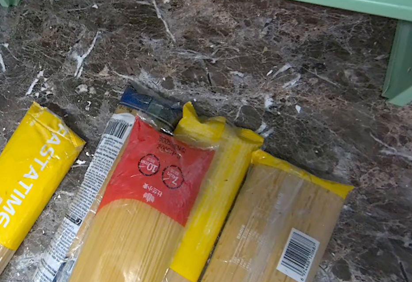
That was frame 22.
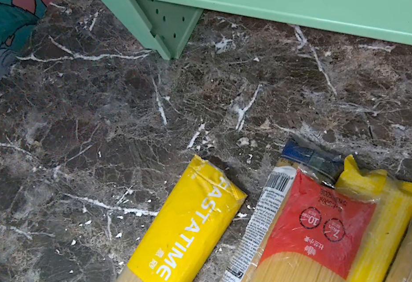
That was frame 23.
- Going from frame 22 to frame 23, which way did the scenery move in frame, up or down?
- down
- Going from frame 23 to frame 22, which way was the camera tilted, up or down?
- down
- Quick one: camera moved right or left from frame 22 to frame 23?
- left
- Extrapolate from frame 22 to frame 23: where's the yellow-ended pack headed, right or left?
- right
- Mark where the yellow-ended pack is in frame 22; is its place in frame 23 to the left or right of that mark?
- right
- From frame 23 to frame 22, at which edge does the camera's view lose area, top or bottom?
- top
